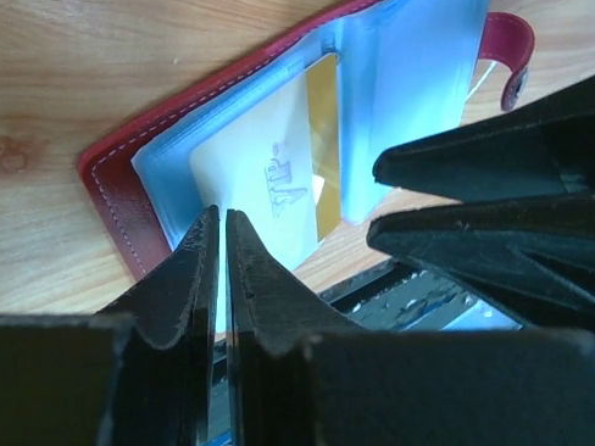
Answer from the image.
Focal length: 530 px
> After going 4 inches forward, am I still short of the card holder at (351, 31)? Answer yes or no.
no
> Horizontally speaking, is the card holder at (351, 31) right of the tool tip? Answer yes or no.
yes
